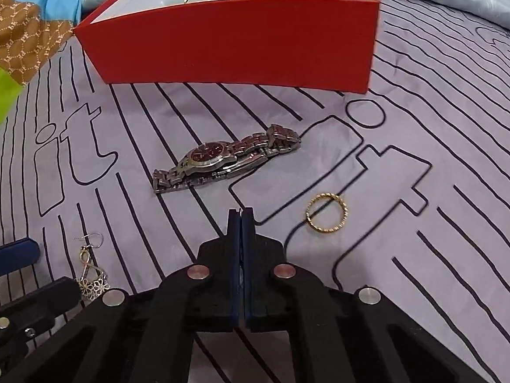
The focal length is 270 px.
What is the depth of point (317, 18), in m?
0.128
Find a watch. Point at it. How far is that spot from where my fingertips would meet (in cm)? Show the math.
Where the fingertips would meet: at (243, 226), depth: about 12.9 cm
Watch: at (214, 160), depth: about 14.3 cm
Forward = object depth - fingertip depth = 14.3 - 12.9 = 1.4 cm
Right of the fingertips: about -1.5 cm
Down from the fingertips: about -3.2 cm
Distance = sqrt(forward^2 + right^2 + down^2) = sqrt(1.4^2 + (-1.5)^2 + (-3.2)^2) = 3.8 cm
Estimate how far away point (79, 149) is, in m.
0.185
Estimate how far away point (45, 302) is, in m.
0.087
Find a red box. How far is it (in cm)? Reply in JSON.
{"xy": [260, 35], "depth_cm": 14.8}
